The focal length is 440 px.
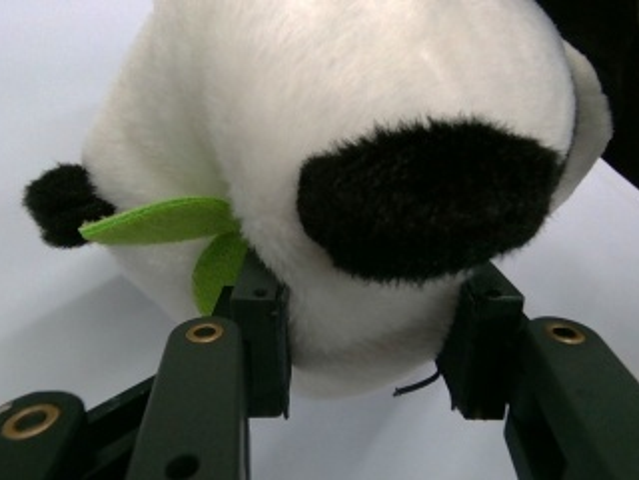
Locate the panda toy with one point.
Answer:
(344, 151)

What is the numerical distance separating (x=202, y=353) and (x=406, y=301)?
4.0 cm

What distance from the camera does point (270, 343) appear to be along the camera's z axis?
0.255ft

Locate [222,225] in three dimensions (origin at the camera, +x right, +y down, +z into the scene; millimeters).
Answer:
(-23, -4, 102)

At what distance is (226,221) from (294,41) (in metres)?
0.042

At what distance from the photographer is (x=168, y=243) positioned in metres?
0.110

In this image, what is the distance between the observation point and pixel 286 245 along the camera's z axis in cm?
8.7

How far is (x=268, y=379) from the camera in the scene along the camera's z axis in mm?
80

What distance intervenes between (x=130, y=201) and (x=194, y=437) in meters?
0.077

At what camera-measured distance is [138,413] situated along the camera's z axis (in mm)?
66

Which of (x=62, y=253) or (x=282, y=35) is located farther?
(x=62, y=253)

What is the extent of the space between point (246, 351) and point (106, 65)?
0.743 feet

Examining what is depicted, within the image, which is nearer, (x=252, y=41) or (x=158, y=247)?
(x=252, y=41)

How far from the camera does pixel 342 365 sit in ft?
0.357

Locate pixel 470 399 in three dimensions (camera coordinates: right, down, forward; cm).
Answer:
(2.8, 2.9, 7.9)

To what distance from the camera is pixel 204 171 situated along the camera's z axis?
102mm

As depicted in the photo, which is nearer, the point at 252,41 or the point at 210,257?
the point at 252,41

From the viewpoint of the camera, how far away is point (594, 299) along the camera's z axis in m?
0.310
